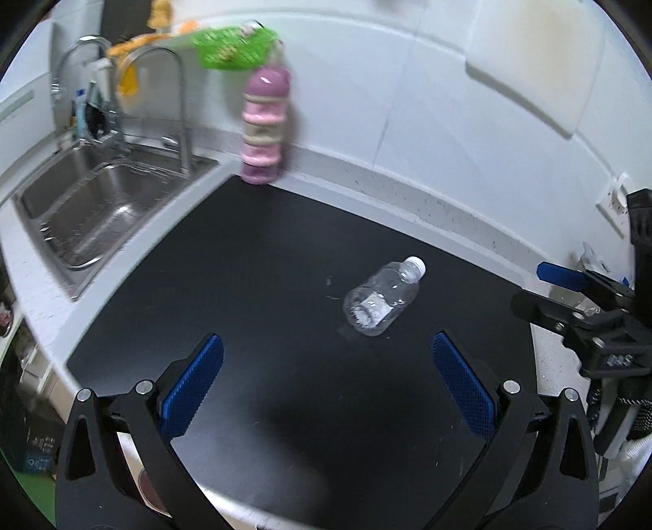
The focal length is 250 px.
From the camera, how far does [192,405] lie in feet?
0.24

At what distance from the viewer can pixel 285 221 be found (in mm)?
393

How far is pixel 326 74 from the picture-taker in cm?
34.7

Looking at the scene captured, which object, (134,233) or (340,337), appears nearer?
(340,337)

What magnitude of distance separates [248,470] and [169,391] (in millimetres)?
184

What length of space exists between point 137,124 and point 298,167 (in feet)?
1.83

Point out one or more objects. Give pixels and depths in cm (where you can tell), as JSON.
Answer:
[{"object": "tall faucet", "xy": [185, 146], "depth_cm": 40.5}, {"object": "green basket", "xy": [232, 47]}, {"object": "steel sink", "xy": [94, 212]}, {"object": "black counter mat", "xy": [265, 285], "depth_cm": 30.9}, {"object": "pink stacked container", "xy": [265, 126], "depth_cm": 36.2}]

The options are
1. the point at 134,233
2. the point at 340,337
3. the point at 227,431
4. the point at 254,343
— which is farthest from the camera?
the point at 134,233

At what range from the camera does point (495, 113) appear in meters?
0.29

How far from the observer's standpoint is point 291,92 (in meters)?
0.39

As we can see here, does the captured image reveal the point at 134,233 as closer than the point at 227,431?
No

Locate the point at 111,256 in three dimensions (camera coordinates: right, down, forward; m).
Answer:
(-0.322, -0.011, 0.277)

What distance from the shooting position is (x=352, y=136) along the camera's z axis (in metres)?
0.42

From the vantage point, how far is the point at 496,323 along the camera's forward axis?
0.34 m

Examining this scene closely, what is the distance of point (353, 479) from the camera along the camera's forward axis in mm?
177

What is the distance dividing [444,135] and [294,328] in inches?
15.38

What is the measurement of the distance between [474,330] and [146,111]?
92.2cm

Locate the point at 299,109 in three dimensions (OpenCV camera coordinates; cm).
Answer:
(-4.8, -29.4, 40.9)
